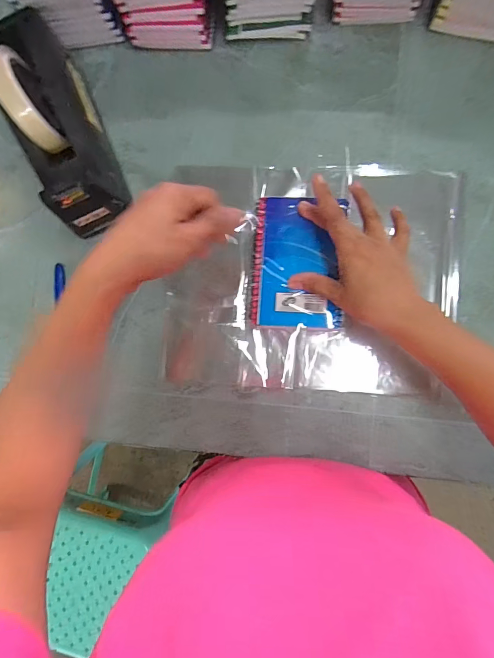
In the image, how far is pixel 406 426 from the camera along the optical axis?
0.410 metres

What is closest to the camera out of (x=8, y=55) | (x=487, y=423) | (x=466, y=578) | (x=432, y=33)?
(x=466, y=578)

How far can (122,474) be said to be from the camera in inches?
51.38

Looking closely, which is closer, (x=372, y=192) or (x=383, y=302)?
(x=383, y=302)

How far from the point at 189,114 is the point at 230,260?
190 mm

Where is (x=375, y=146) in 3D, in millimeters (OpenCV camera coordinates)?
(149, -212, 427)

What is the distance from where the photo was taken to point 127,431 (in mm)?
426

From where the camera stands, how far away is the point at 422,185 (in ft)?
1.375

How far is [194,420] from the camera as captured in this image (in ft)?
1.411

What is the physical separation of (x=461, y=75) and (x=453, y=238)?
0.189 m

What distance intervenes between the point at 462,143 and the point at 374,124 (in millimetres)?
101

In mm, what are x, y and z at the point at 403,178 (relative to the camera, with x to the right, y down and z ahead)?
(180, -174, 424)

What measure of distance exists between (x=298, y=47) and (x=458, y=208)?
0.882 ft

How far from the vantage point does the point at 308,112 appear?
1.434 feet

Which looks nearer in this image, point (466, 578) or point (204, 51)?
point (466, 578)

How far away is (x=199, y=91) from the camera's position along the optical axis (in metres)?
0.451

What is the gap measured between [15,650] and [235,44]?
1.908 ft

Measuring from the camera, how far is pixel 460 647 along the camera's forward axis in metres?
0.164

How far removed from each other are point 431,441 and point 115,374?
0.364m

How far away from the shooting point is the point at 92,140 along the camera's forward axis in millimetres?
399

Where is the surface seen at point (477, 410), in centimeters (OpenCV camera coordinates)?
(18.9, 6.7, 30.3)

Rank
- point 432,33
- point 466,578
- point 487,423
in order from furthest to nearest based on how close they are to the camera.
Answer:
point 432,33 → point 487,423 → point 466,578

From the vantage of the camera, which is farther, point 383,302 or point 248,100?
point 248,100
